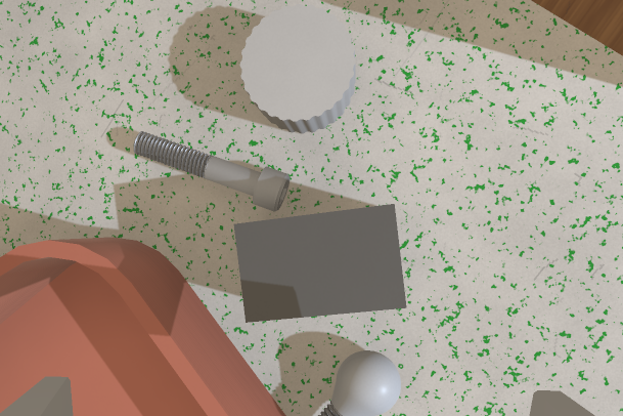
Prompt: Forward distance along the gripper's pointing direction, fingertips to point (285, 229)? Roughly is fine.
Response: 6 cm

Prompt: The cap — how far ahead of the fingertips along the approach axis? Roughly is fine.
Response: 9 cm

Prompt: Give me the fingertip distance to the block. Roughly is fine.
Response: 6 cm

Prompt: Advance the TCP 5 cm along its approach direction: would it remain short of the bolt?
Response: Yes

